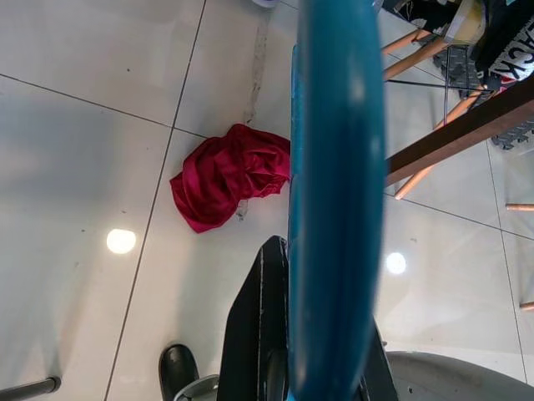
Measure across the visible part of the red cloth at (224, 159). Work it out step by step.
True size ≈ 16.5 cm
Endpoints: (212, 138), (246, 198)
Apparent size = √((246 − 212)² + (198 − 138)²) = 69 px
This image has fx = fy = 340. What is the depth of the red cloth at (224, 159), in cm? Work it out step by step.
Distance = focal length × true size / apparent size = 340 × 16.5 / 69 = 81.3 cm
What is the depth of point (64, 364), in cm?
59.0
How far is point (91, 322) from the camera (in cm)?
62.0
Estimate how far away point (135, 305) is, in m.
0.655
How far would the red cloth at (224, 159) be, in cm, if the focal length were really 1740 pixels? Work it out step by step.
Distance = focal length × true size / apparent size = 1740 × 16.5 / 69 = 416.1 cm
